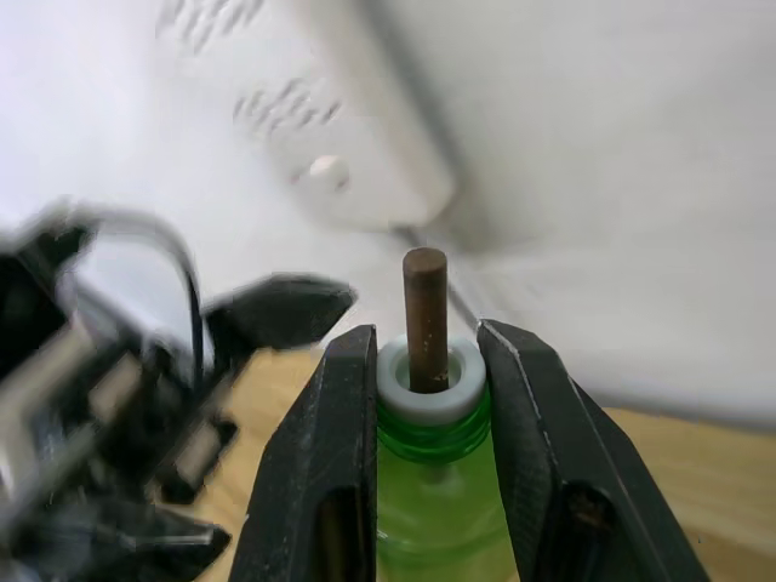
Query: what length is the wick at (424, 318)
Result: 2.6cm
Query: Depth of the wick at (424, 318) from the viewer?
Result: 8.1cm
